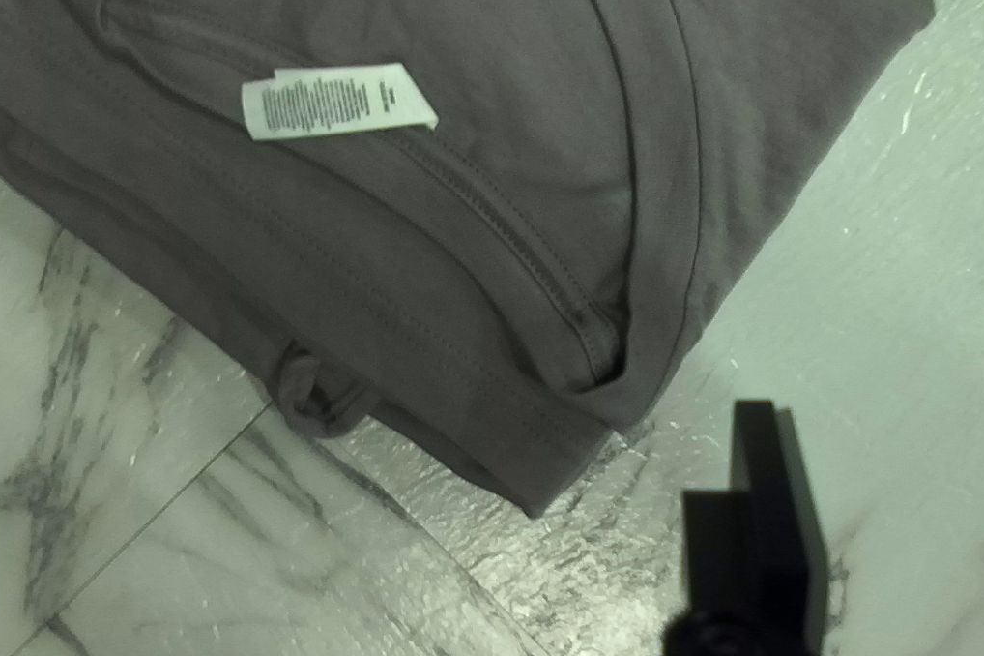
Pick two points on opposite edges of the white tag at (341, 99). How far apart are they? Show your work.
Actual span ≈ 5.4 cm
Edge pixels: (241, 107), (421, 93)
Span in the image = √((421 - 241)² + (107 - 93)²) = 181 px
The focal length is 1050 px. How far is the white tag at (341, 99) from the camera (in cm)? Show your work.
Distance from the camera = focal length × actual span / span in the image = 1050 × 5.4 / 181 = 31.3 cm
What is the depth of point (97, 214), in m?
0.34
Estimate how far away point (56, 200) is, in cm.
33.8
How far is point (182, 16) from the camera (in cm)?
30.3
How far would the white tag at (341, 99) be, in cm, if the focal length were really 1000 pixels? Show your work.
Distance from the camera = focal length × actual span / span in the image = 1000 × 5.4 / 181 = 29.8 cm
